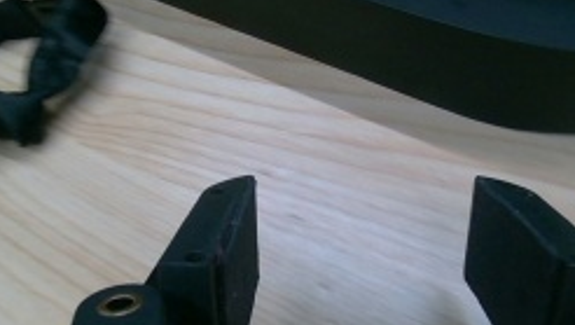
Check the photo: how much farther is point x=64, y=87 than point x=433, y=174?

2.5 cm

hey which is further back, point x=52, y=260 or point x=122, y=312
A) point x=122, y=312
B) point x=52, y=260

B)

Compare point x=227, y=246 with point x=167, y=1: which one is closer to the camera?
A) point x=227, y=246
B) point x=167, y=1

A)

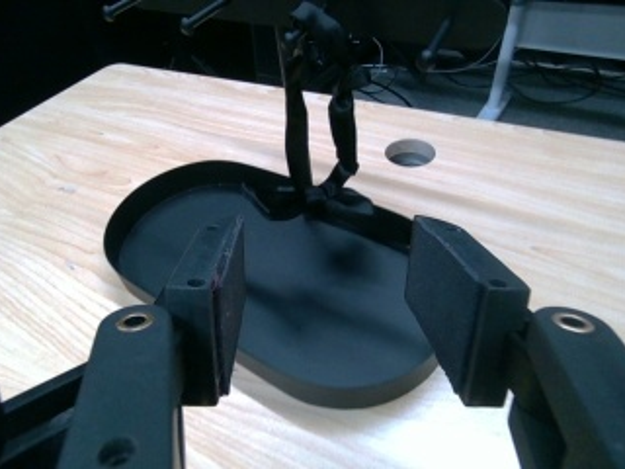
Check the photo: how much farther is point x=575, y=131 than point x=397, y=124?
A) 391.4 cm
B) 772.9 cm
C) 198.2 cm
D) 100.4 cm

D)

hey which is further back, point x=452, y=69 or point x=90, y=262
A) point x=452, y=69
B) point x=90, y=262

A)

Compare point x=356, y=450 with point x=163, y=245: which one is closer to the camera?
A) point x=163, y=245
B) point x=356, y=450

B)

